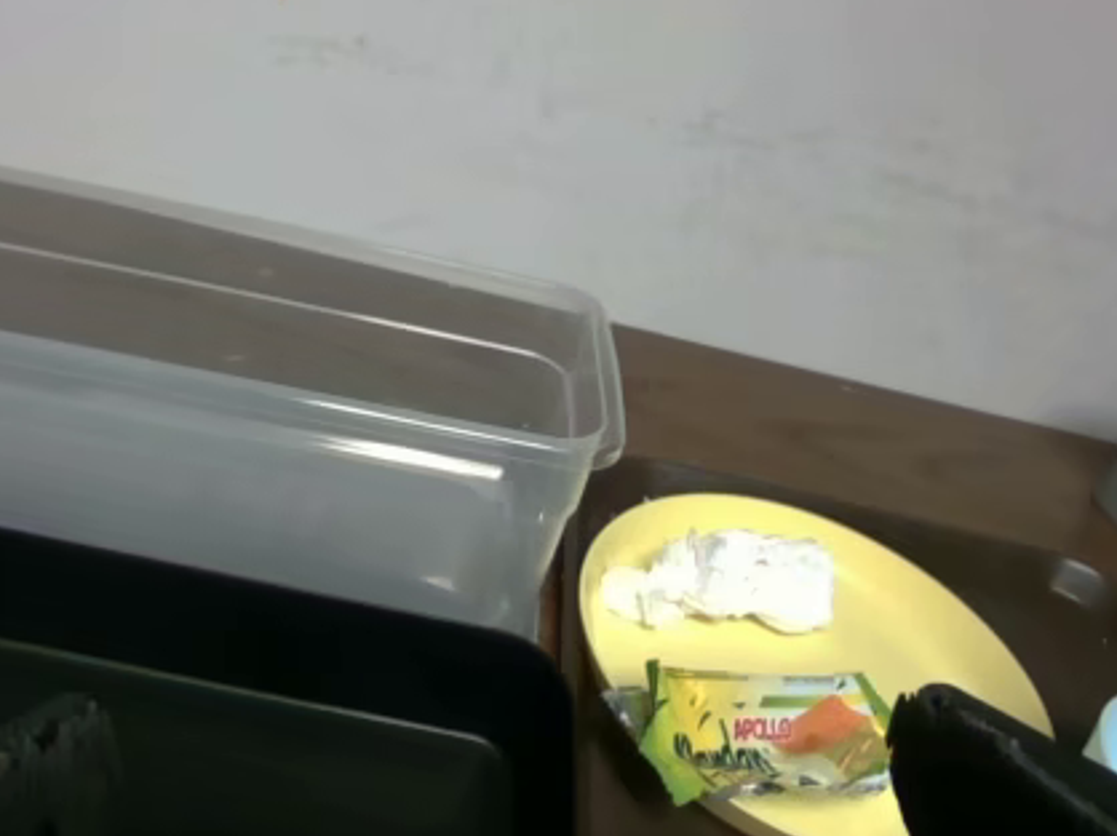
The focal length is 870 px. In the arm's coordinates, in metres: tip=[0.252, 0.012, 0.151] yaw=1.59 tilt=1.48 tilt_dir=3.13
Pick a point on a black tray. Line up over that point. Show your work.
Black tray: at (346, 730)
Going straight down, the gripper lands: below the image
Gap right in the image ≈ -0.012 m
Gap up in the image ≈ 0.126 m
Image right, in the arm's axes = (cos(yaw), sin(yaw)) = (cos(1.59), sin(1.59)) = (-0.019, 1.000)
Image up, in the arm's axes = (-sin(yaw), cos(yaw)) = (-1.000, -0.019)
Move = gap right × image right + gap up × image up = -0.012 × (-0.019, 1.000) + 0.126 × (-1.000, -0.019) = (-0.126, -0.014) m
New position = tip + move = (0.252, 0.012) + (-0.126, -0.014) = (0.126, -0.002) m
Distance to move = √((-0.126)² + (-0.014)²) = 0.127 m
Lined up already (within 0.02 m)? 0.127 ≥ 0.02, so no
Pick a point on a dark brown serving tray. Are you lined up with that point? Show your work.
Dark brown serving tray: at (1083, 631)
Going straight down, the gripper lands: below the image
Gap right in the image ≈ 0.330 m
Gap up in the image ≈ 0.241 m
Image right, in the arm's axes = (cos(yaw), sin(yaw)) = (cos(1.59), sin(1.59)) = (-0.019, 1.000)
Image up, in the arm's axes = (-sin(yaw), cos(yaw)) = (-1.000, -0.019)
Move = gap right × image right + gap up × image up = 0.330 × (-0.019, 1.000) + 0.241 × (-1.000, -0.019) = (-0.247, 0.325) m
New position = tip + move = (0.252, 0.012) + (-0.247, 0.325) = (0.005, 0.337) m
Distance to move = √((-0.247)² + 0.325²) = 0.408 m
Lined up (within 0.02 m)? 0.408 ≥ 0.02, so no
